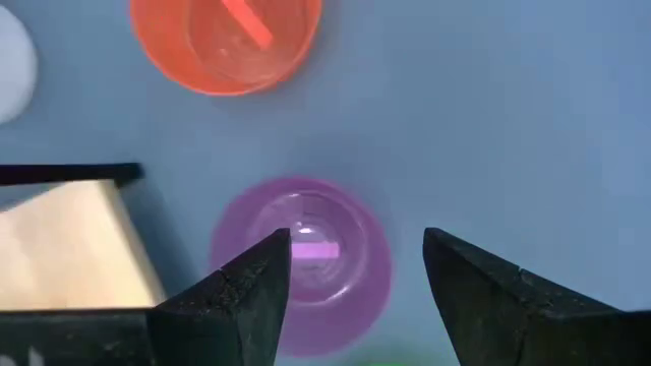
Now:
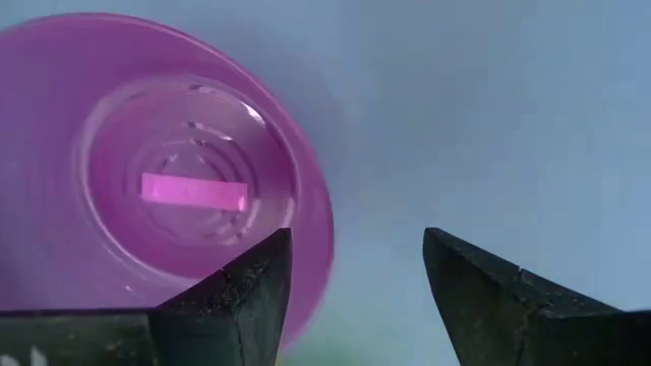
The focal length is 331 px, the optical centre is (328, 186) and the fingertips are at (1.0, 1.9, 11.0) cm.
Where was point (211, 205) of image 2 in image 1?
[318, 257]
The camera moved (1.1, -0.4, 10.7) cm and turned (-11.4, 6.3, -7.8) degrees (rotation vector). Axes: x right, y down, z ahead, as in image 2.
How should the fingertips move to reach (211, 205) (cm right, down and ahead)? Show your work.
Same point in image 1: (318, 257)
Lens distortion: small
With the camera's turn undone = (318, 257) rotated by (11.4, -6.3, 7.8) degrees = (277, 186)
Parallax in x = 277 - 211 = 66 px
Pixels from centre = 277 - 328 = -51 px
Depth = (focal length × move right - pixels from centre × move ahead) / parallax = (331 × 1.1 - (-51) × 10.7) / 66 = (364.1 - (-545.7)) / 66 = 909.8 / 66 = 13.8 cm
Right of the camera = (x - centre x) × depth / focal length = (211 - 328) × 13.8 / 331 = -4.9 cm
Down from the camera = (y - centre y) × depth / focal length = (205 - 186) × 13.8 / 331 = 0.8 cm
Offset = (right, down, depth) - fingertips = (-4.9, 0.8, 13.8) - (1.0, 1.9, 11.0) = (-5.9, -1.1, 2.8) cm
Is that point where the fingertips would close? no
